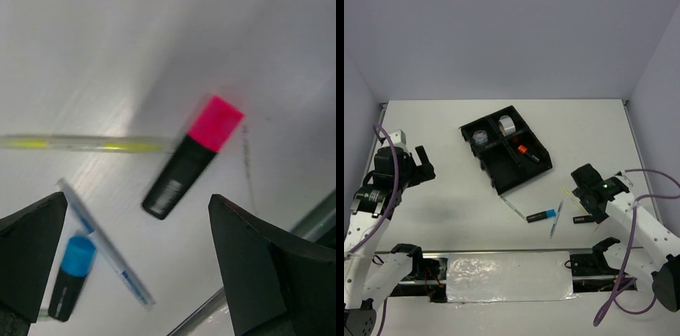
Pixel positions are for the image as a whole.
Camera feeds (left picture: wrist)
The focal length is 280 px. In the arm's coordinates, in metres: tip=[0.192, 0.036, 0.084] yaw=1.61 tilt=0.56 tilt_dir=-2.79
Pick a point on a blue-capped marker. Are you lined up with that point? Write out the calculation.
Blue-capped marker: pixel (71, 276)
Going straight down, the gripper lands at: (158, 159)
Error right in the picture: about -0.076 m
Error up in the picture: about -0.112 m
Picture right, in the arm's axes = (cos(yaw), sin(yaw)) = (cos(1.61), sin(1.61)) = (-0.039, 0.999)
Picture up, in the arm's axes = (-sin(yaw), cos(yaw)) = (-0.999, -0.039)
Move = error right * picture right + error up * picture up = -0.076 * (-0.039, 0.999) + (-0.112) * (-0.999, -0.039) = (0.115, -0.072) m
Target = tip + move = (0.192, 0.036) + (0.115, -0.072) = (0.307, -0.036) m
Length of the move = sqrt(0.115^2 + (-0.072)^2) = 0.136 m
Lined up (within 0.02 m)? 0.136 >= 0.02, so no
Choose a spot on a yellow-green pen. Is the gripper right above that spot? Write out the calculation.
Yellow-green pen: pixel (84, 143)
Going straight down, the gripper lands at: (158, 159)
Error right in the picture: about -0.060 m
Error up in the picture: about 0.010 m
Picture right, in the arm's axes = (cos(yaw), sin(yaw)) = (cos(1.61), sin(1.61)) = (-0.039, 0.999)
Picture up, in the arm's axes = (-sin(yaw), cos(yaw)) = (-0.999, -0.039)
Move = error right * picture right + error up * picture up = -0.060 * (-0.039, 0.999) + 0.010 * (-0.999, -0.039) = (-0.008, -0.060) m
Target = tip + move = (0.192, 0.036) + (-0.008, -0.060) = (0.184, -0.024) m
Length of the move = sqrt((-0.008)^2 + (-0.060)^2) = 0.061 m
Lined up (within 0.02 m)? 0.061 >= 0.02, so no
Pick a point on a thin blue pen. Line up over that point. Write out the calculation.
Thin blue pen: pixel (105, 245)
Going straight down, the gripper lands at: (158, 159)
Error right in the picture: about -0.046 m
Error up in the picture: about -0.084 m
Picture right, in the arm's axes = (cos(yaw), sin(yaw)) = (cos(1.61), sin(1.61)) = (-0.039, 0.999)
Picture up, in the arm's axes = (-sin(yaw), cos(yaw)) = (-0.999, -0.039)
Move = error right * picture right + error up * picture up = -0.046 * (-0.039, 0.999) + (-0.084) * (-0.999, -0.039) = (0.086, -0.043) m
Target = tip + move = (0.192, 0.036) + (0.086, -0.043) = (0.278, -0.007) m
Length of the move = sqrt(0.086^2 + (-0.043)^2) = 0.096 m
Lined up to begin with (within 0.02 m)? 0.096 >= 0.02, so no
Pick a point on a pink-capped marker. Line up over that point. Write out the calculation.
Pink-capped marker: pixel (194, 155)
Going straight down, the gripper lands at: (158, 159)
Error right in the picture: about 0.028 m
Error up in the picture: about 0.008 m
Picture right, in the arm's axes = (cos(yaw), sin(yaw)) = (cos(1.61), sin(1.61)) = (-0.039, 0.999)
Picture up, in the arm's axes = (-sin(yaw), cos(yaw)) = (-0.999, -0.039)
Move = error right * picture right + error up * picture up = 0.028 * (-0.039, 0.999) + 0.008 * (-0.999, -0.039) = (-0.009, 0.028) m
Target = tip + move = (0.192, 0.036) + (-0.009, 0.028) = (0.183, 0.064) m
Length of the move = sqrt((-0.009)^2 + 0.028^2) = 0.029 m
Lined up to begin with (within 0.02 m)? 0.029 >= 0.02, so no
